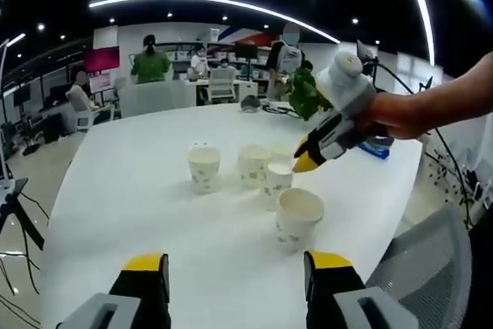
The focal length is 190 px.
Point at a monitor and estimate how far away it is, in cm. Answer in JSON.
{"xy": [105, 59], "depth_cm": 168.7}
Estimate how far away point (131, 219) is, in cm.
32.7
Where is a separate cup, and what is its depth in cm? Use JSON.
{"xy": [278, 171], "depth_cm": 36.2}
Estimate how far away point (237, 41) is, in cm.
427.4
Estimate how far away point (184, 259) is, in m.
0.267
